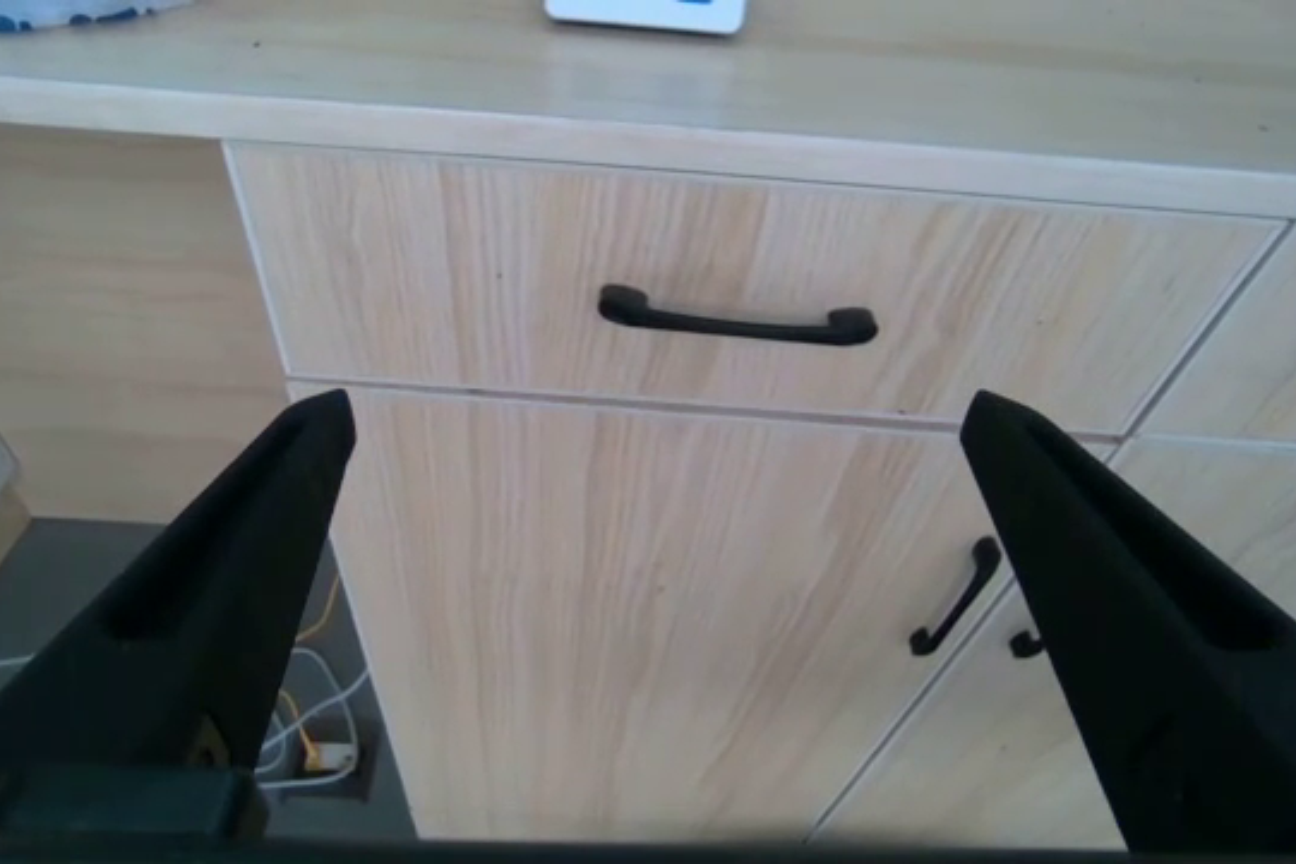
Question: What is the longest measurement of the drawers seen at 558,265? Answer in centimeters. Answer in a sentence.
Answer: Taking its longest dimension, the drawers seen at 558,265 measures about 44.8 centimeters.

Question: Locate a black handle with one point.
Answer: 738,327

